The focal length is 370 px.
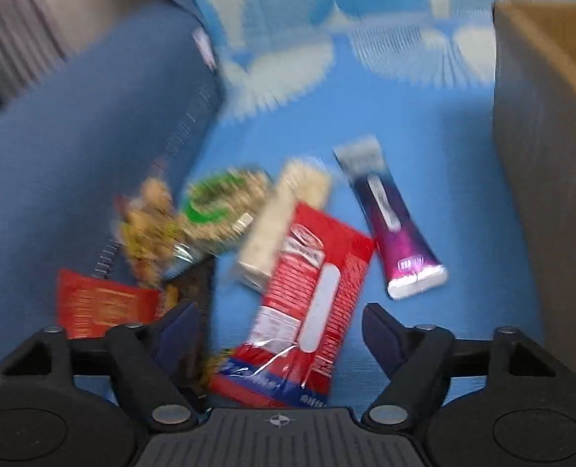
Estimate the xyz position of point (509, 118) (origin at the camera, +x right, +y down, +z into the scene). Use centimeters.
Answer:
(16.0, -8.1, 22.1)

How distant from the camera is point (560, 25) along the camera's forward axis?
18.7 centimetres

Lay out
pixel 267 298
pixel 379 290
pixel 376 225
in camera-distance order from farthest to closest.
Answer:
pixel 376 225
pixel 379 290
pixel 267 298

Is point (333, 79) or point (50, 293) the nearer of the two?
point (50, 293)

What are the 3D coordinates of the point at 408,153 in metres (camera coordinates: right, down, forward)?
(0.106, -0.070, 0.306)

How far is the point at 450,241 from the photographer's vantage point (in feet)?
0.770

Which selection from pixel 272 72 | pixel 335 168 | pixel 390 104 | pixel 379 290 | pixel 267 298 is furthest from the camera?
pixel 272 72

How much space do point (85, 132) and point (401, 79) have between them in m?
0.342

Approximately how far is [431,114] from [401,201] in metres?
0.130

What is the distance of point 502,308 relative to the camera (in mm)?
191

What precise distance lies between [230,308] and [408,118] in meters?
0.247

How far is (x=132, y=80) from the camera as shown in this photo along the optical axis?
0.321m

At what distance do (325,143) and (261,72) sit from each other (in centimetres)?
21.9

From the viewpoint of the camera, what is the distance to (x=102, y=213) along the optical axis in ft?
0.876

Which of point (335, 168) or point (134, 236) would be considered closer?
point (134, 236)

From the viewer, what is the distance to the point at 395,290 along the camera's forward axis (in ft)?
0.712

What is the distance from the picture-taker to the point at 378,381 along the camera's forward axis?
18.8 centimetres

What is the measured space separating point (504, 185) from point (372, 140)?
0.411 ft

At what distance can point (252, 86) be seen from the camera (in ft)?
1.588

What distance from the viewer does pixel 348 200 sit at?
28.8 cm

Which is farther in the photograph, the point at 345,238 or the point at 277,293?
the point at 345,238

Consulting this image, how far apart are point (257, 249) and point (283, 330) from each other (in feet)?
0.201

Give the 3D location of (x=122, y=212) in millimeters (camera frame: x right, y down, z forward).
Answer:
(-140, -17, 289)
